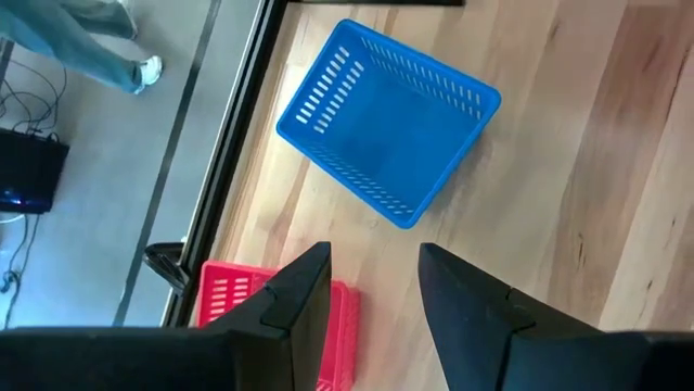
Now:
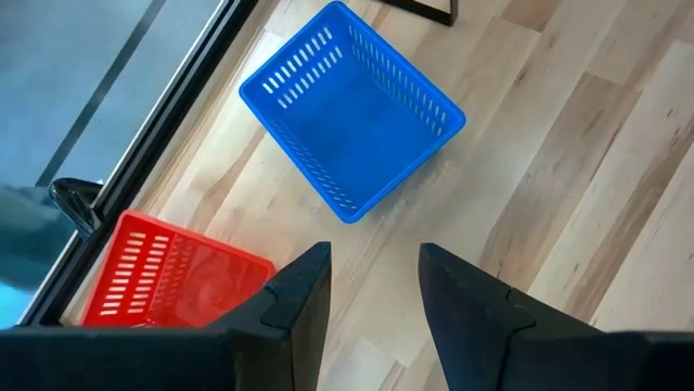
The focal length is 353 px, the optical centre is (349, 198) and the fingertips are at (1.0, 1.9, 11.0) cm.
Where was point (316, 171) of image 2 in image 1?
[364, 186]
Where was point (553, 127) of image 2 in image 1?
[604, 76]
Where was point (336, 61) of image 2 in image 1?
[359, 75]
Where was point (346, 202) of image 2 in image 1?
[401, 208]
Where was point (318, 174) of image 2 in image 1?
[367, 188]
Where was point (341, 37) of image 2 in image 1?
[357, 51]
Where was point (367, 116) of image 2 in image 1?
[402, 119]
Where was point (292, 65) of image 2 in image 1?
[318, 91]
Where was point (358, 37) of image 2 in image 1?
[373, 47]
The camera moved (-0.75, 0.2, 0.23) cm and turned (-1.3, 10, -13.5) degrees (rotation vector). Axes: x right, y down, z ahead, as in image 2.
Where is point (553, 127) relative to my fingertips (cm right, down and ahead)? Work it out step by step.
Match in image 1: (604, 76)
Lens distortion: small, but the point shifts too little to triangulate reliably
Estimated depth ≈ 28.1 cm
Right of the camera ≈ 16.4 cm
Down from the camera ≈ -5.7 cm
Offset = (right, down, depth) - fingertips = (16.4, -5.7, 28.1) - (1.0, 1.9, 11.0) = (15.4, -7.6, 17.1) cm
Is that point where the fingertips would close? no
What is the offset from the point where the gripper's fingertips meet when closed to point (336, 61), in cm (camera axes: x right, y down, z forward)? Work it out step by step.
Match in image 1: (359, 75)
Lens distortion: small
Without the rotation = (359, 75) rotated by (1.3, -10, 13.5) degrees = (327, 64)
Parallax in x = 327 - 336 = -9 px, too small to triangulate
Estimated depth ≈ 33.0 cm
Right of the camera = (x - centre x) × depth / focal length = (336 - 349) × 33.0 / 353 = -1.2 cm
Down from the camera = (y - centre y) × depth / focal length = (61 - 198) × 33.0 / 353 = -12.8 cm
Offset = (right, down, depth) - fingertips = (-1.2, -12.8, 33.0) - (1.0, 1.9, 11.0) = (-2.2, -14.7, 22.0) cm
Is that point where the fingertips would close? no
